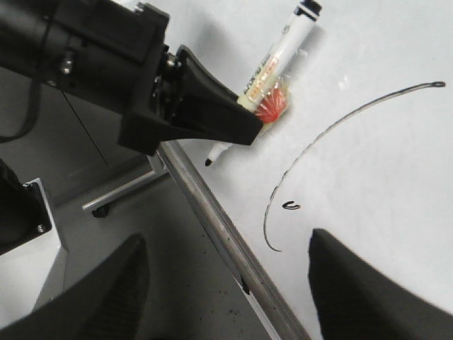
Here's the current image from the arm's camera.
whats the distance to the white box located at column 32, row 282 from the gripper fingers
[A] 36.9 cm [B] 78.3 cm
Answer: A
